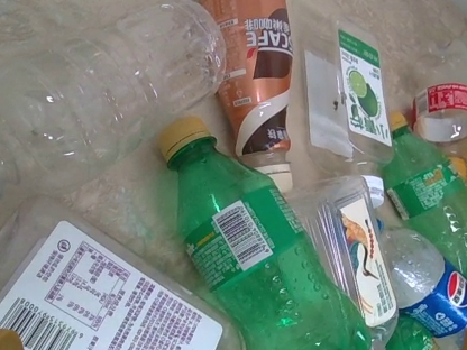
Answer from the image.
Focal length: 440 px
**Question:** Which of the yellow cap at (185, 130) or the white label at (102, 330) would come nearer the other if slid rightward in the camera's view?
**Answer:** the white label

**Question:** Of right or left, which half of the picture lacks the white label at (102, 330)?
**Answer:** right

